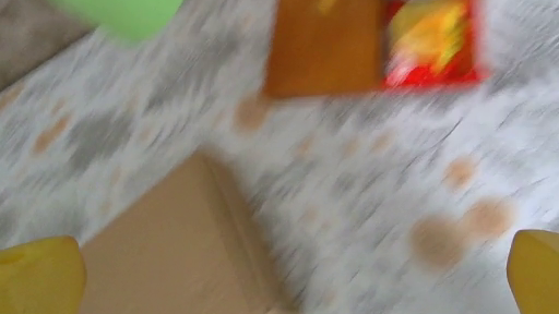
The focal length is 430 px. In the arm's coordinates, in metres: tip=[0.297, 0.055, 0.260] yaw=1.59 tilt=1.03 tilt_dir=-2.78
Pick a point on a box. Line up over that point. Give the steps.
Box: pixel (185, 285)
Going straight down, the gripper lands at: (476, 302)
Offset right in the picture ≈ -0.210 m
Offset up in the picture ≈ 0.018 m
Picture right, in the arm's axes = (cos(yaw), sin(yaw)) = (cos(1.59), sin(1.59)) = (-0.019, 1.000)
Picture up, in the arm's axes = (-sin(yaw), cos(yaw)) = (-1.000, -0.019)
Move = offset right · picture right + offset up · picture up = -0.210 · (-0.019, 1.000) + 0.018 · (-1.000, -0.019) = (-0.014, -0.210) m
New position = tip + move = (0.297, 0.055) + (-0.014, -0.210) = (0.283, -0.155) m
Distance to move = √((-0.014)² + (-0.210)²) = 0.210 m
Lined up to begin with (within 0.02 m)? 0.210 ≥ 0.02, so no
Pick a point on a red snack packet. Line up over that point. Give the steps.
Red snack packet: pixel (430, 32)
Going straight down, the gripper lands at: (476, 302)
Offset right in the picture ≈ 0.010 m (measured parallel to the ground, though from here the point appears left of the landing spot)
Offset up in the picture ≈ 0.205 m
Picture right, in the arm's axes = (cos(yaw), sin(yaw)) = (cos(1.59), sin(1.59)) = (-0.019, 1.000)
Picture up, in the arm's axes = (-sin(yaw), cos(yaw)) = (-1.000, -0.019)
Move = offset right · picture right + offset up · picture up = 0.010 · (-0.019, 1.000) + 0.205 · (-1.000, -0.019) = (-0.205, 0.006) m
New position = tip + move = (0.297, 0.055) + (-0.205, 0.006) = (0.092, 0.061) m
Distance to move = √((-0.205)² + 0.006²) = 0.205 m
Lined up to begin with (within 0.02 m)? 0.205 ≥ 0.02, so no
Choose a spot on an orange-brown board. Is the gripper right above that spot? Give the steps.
Orange-brown board: pixel (328, 29)
Going straight down, the gripper lands at: (476, 302)
Offset right in the picture ≈ -0.083 m
Offset up in the picture ≈ 0.243 m
Picture right, in the arm's axes = (cos(yaw), sin(yaw)) = (cos(1.59), sin(1.59)) = (-0.019, 1.000)
Picture up, in the arm's axes = (-sin(yaw), cos(yaw)) = (-1.000, -0.019)
Move = offset right · picture right + offset up · picture up = -0.083 · (-0.019, 1.000) + 0.243 · (-1.000, -0.019) = (-0.241, -0.088) m
New position = tip + move = (0.297, 0.055) + (-0.241, -0.088) = (0.056, -0.033) m
Distance to move = √((-0.241)² + (-0.088)²) = 0.257 m
Lined up (within 0.02 m)? 0.257 ≥ 0.02, so no
